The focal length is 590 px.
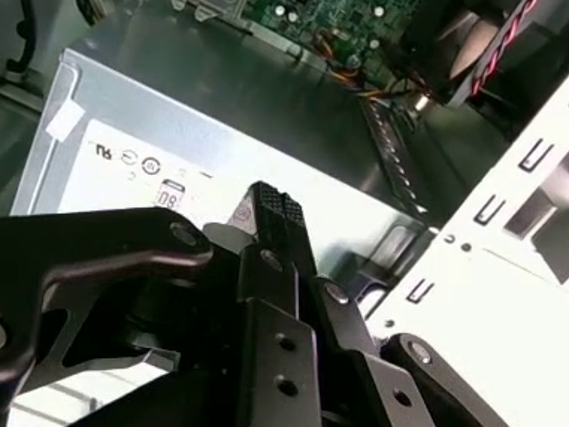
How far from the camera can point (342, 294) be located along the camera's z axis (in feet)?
0.425

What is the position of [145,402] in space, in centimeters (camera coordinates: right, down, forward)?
(-1.9, 2.6, 7.8)

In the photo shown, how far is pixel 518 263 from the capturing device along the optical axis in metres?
0.419

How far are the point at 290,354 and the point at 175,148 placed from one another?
128 mm

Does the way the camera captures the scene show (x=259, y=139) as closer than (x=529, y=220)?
Yes

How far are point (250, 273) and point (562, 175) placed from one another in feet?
1.070

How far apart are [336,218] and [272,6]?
14.7 cm

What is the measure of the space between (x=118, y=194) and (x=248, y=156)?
5.0 centimetres

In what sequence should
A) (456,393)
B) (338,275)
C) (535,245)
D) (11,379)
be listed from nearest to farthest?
1. (11,379)
2. (456,393)
3. (338,275)
4. (535,245)

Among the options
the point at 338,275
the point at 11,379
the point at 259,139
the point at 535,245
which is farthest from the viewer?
the point at 535,245

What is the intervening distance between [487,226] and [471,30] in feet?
0.270

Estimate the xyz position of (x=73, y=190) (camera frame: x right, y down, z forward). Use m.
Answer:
(-0.077, -0.009, 0.211)

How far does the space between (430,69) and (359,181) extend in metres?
0.055

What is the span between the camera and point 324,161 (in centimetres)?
22.1

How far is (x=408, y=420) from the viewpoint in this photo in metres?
0.089

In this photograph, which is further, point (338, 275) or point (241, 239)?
point (338, 275)

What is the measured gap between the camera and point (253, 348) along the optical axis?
87 millimetres

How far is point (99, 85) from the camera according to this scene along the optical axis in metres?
0.194

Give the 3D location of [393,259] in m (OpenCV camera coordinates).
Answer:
(0.041, 0.017, 0.226)

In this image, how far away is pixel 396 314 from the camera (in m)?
0.222

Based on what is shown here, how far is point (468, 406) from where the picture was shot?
0.108 metres

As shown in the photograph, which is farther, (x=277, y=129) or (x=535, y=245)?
(x=535, y=245)

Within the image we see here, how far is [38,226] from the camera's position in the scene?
0.304ft
